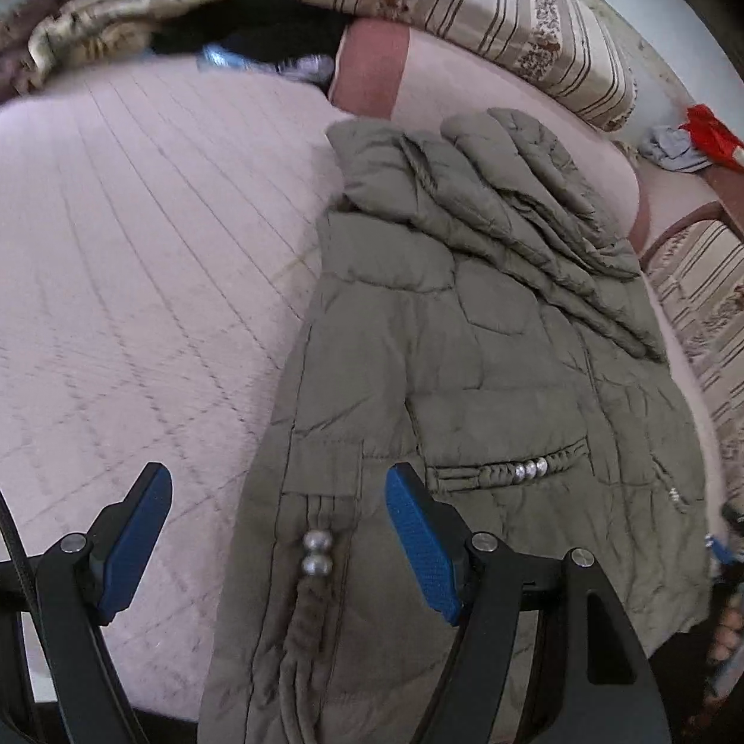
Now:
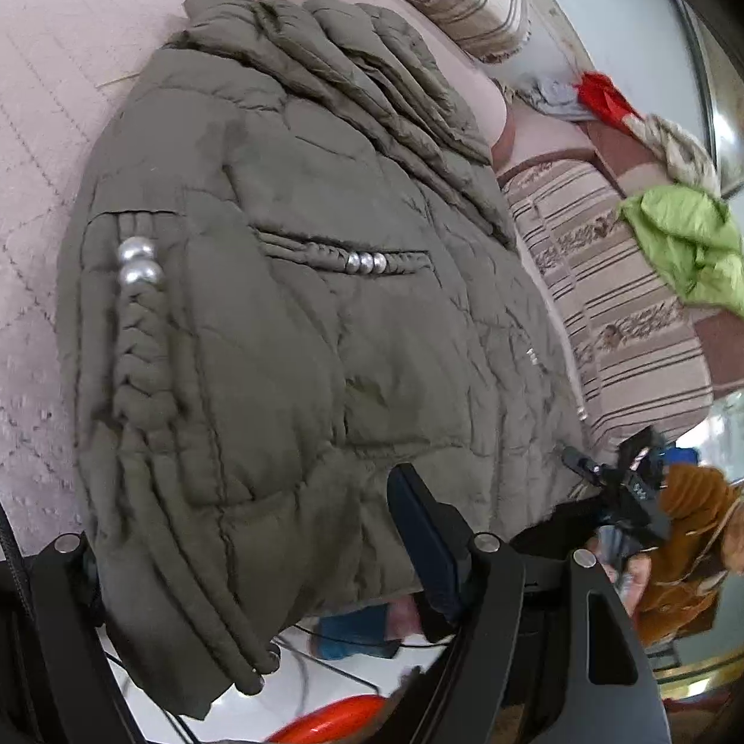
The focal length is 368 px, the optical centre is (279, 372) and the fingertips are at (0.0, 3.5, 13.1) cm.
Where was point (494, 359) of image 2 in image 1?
[635, 523]
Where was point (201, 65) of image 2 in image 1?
[375, 246]
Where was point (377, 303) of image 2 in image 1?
[537, 506]
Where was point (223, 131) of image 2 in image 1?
[405, 341]
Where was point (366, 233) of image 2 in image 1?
[531, 439]
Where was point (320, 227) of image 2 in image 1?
[491, 448]
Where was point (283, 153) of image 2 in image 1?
[460, 356]
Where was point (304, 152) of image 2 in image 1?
[479, 346]
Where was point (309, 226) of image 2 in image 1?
[482, 449]
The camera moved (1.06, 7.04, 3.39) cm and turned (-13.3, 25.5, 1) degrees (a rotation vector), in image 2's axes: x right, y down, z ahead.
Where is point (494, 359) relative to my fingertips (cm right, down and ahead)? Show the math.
Same point in image 1: (635, 523)
Lens distortion: too large to triangulate
Depth by eye ~ 24.3 cm
Right of the camera ~ 16.3 cm
Down from the camera ~ -1.0 cm
From the fingertips = (right, down, depth) - fingertips = (16.3, -1.0, 24.3) - (0.0, 3.5, 13.1) = (16.3, -4.5, 11.2) cm
If I closed now, would that point be between the fingertips? no
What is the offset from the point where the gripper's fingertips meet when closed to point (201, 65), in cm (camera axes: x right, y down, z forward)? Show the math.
Same point in image 1: (375, 246)
Lens distortion: too large to triangulate
Depth by eye ~ 16.8 cm
Right of the camera ~ -4.9 cm
Down from the camera ~ -19.6 cm
From the fingertips = (right, down, depth) - fingertips = (-4.9, -19.6, 16.8) - (0.0, 3.5, 13.1) = (-4.9, -23.1, 3.7) cm
If I closed now, would that point be between the fingertips? no
